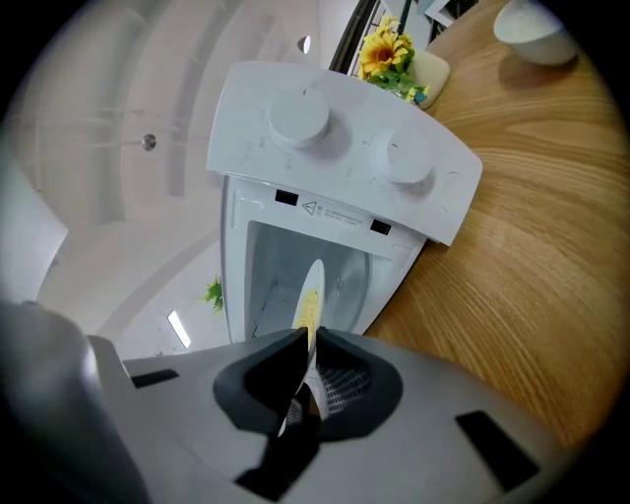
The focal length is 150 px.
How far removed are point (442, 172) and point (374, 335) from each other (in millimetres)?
278

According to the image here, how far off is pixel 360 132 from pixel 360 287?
0.232 meters

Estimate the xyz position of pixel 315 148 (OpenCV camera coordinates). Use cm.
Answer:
(0.1, -7.4, 9.0)

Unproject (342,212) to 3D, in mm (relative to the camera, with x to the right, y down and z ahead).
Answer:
(27, -43, 141)

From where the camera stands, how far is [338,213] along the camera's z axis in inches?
5.59

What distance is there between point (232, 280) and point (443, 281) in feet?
0.897

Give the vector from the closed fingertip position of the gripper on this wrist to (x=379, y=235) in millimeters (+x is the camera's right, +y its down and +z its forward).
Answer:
(77, -75, 45)

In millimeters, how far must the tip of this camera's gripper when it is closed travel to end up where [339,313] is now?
230

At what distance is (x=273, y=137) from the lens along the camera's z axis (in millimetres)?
84

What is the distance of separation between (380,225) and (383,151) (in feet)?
0.257

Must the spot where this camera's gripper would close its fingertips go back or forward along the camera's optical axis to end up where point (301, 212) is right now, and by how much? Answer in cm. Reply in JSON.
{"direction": "forward", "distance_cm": 3.7}

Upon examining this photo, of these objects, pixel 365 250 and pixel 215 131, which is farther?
pixel 365 250

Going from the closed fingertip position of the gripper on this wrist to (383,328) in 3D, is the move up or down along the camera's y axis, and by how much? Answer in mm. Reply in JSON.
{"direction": "down", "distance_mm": 78}

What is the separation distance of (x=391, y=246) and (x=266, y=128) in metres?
0.162

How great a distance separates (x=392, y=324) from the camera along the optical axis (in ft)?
0.725

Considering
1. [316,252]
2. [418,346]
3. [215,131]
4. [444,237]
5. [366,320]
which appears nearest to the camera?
[215,131]

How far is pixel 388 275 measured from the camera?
0.205 m

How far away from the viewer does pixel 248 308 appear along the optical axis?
0.741ft

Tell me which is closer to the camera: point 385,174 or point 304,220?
point 385,174

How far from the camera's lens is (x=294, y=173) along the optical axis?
9.8 cm

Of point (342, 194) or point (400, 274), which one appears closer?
point (342, 194)

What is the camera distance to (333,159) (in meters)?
0.093

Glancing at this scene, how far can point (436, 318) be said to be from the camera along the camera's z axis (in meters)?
0.144

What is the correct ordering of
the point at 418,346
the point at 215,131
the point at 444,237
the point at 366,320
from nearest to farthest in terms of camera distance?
the point at 215,131, the point at 444,237, the point at 418,346, the point at 366,320

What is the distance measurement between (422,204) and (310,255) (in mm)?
366

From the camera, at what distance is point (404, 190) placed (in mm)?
101

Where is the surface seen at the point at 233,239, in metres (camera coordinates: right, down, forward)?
(-0.093, -0.019, 0.160)
